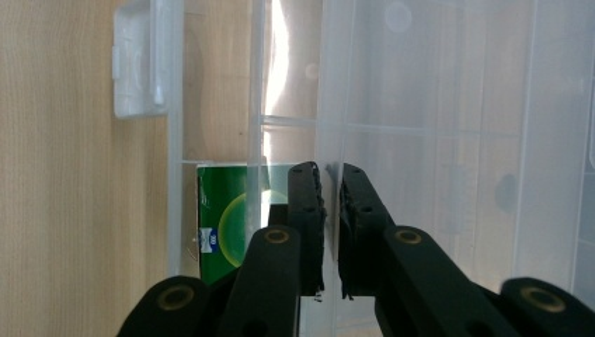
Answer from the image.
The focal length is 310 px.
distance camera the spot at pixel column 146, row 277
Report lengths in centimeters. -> 24.6 centimeters
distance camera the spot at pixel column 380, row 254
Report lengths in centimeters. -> 7.3 centimeters
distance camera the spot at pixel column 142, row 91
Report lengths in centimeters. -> 18.1 centimeters
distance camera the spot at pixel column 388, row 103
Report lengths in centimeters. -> 18.7 centimeters
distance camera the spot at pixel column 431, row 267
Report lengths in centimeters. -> 6.1 centimeters
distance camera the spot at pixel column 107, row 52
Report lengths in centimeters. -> 23.1 centimeters
